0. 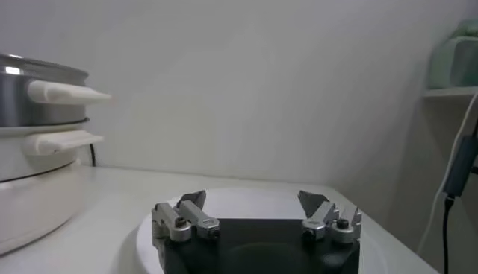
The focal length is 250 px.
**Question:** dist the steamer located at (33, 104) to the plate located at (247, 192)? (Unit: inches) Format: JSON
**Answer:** {"answer_in": 14.7}

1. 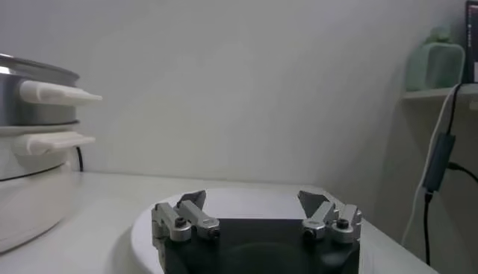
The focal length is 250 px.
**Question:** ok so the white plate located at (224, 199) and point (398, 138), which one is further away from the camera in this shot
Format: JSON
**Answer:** {"answer": "point (398, 138)"}

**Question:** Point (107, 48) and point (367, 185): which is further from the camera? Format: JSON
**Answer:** {"answer": "point (367, 185)"}

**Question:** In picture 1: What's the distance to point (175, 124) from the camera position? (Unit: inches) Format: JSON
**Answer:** {"answer_in": 26.2}

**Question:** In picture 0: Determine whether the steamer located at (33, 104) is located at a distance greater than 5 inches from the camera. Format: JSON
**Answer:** {"answer": true}

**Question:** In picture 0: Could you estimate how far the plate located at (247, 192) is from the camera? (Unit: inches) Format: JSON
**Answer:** {"answer_in": 20.1}

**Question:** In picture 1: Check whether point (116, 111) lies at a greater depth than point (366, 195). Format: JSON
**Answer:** {"answer": false}

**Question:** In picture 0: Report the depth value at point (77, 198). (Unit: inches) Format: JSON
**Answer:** {"answer_in": 15.3}

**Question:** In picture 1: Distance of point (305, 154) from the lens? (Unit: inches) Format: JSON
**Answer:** {"answer_in": 28.8}

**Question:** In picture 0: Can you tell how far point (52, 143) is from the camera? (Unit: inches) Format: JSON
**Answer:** {"answer_in": 11.5}

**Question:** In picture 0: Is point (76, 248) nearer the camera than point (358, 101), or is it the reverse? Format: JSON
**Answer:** {"answer": "point (76, 248)"}

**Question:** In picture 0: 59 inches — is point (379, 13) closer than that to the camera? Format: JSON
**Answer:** {"answer": true}

